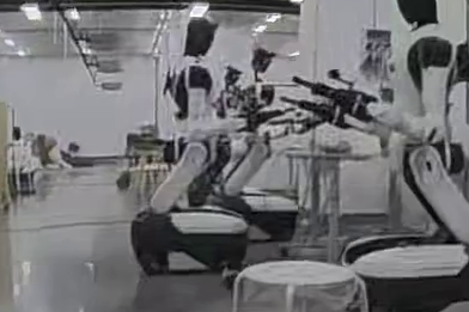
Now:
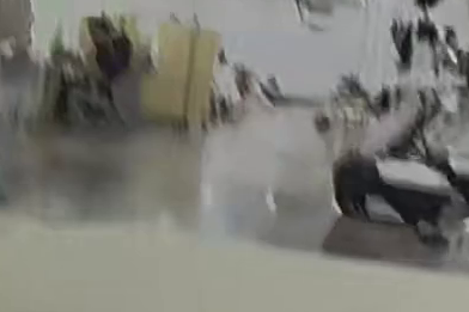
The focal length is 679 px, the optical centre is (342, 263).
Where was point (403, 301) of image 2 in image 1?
out of view
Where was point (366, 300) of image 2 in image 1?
out of view
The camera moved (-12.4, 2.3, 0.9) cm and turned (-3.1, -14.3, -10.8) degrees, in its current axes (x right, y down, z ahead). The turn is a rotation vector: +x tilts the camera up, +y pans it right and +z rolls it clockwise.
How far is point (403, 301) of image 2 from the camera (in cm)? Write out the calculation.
Match in image 1: out of view, so can't triangulate
Depth ≈ 100.1 cm
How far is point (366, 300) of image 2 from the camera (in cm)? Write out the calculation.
Match in image 1: out of view, so can't triangulate
Depth ≈ 98.5 cm
